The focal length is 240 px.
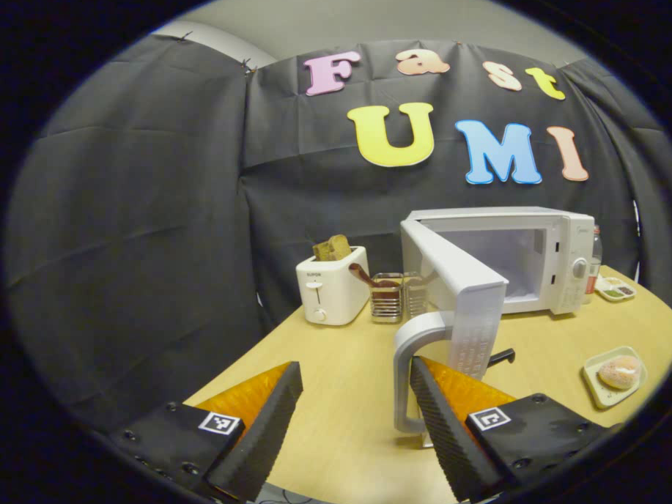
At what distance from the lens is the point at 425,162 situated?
2.616 feet

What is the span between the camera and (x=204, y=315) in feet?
2.42

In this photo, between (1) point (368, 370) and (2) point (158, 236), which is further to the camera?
(2) point (158, 236)

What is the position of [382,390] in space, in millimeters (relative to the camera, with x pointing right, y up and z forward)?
(72, -253, 309)

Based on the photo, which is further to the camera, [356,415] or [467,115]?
[467,115]

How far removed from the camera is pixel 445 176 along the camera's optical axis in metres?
0.79

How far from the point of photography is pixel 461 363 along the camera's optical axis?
115mm

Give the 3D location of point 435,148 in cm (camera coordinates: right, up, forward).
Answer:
(38.4, 46.9, 77.8)

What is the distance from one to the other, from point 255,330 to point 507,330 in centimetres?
92.0

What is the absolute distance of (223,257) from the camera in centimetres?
81.1

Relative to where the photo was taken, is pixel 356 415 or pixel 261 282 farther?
pixel 261 282

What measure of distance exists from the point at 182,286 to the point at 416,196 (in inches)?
36.35

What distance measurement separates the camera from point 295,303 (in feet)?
3.33

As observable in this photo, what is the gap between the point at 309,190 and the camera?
0.89m

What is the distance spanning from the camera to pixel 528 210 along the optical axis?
0.49 metres

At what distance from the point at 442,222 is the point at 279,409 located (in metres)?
0.43

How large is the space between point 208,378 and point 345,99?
1.43m

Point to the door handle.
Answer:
(401,371)
